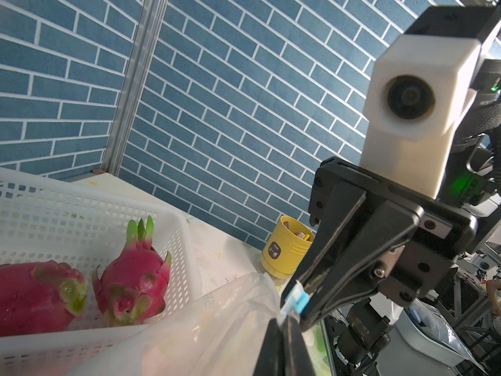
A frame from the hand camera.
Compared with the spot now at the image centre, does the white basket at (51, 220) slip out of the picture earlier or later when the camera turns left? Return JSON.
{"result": "later"}

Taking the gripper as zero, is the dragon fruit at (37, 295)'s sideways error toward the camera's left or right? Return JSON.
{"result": "left"}

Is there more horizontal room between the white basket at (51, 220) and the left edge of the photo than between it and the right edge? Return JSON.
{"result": "no"}

